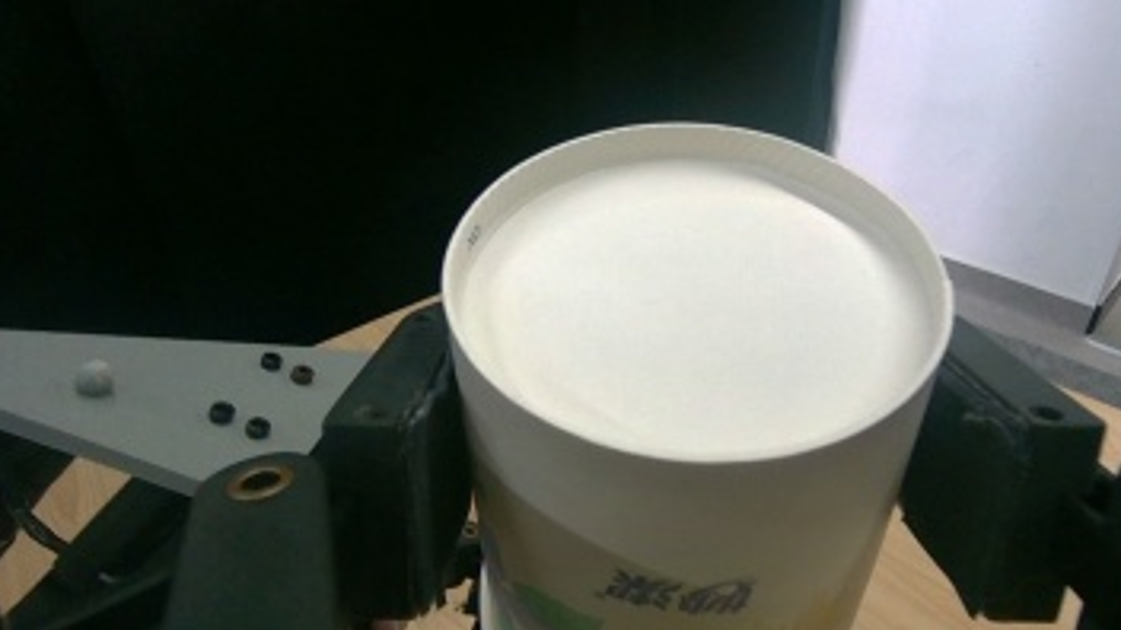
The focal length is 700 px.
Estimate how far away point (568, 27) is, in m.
1.371
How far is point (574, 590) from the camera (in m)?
0.074
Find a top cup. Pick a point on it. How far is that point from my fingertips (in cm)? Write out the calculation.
Where the fingertips would meet: pixel (671, 345), depth ≈ 11.2 cm
Top cup: pixel (702, 402), depth ≈ 6.9 cm
Forward = object depth - fingertip depth = 6.9 - 11.2 = -4.3 cm
Right of the fingertips ≈ 0.0 cm
Down from the fingertips ≈ 0.3 cm
Total distance = √(forward² + right² + down²) = √((-4.3)² + 0.0² + 0.3²) = 4.3 cm
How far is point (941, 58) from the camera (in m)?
1.596
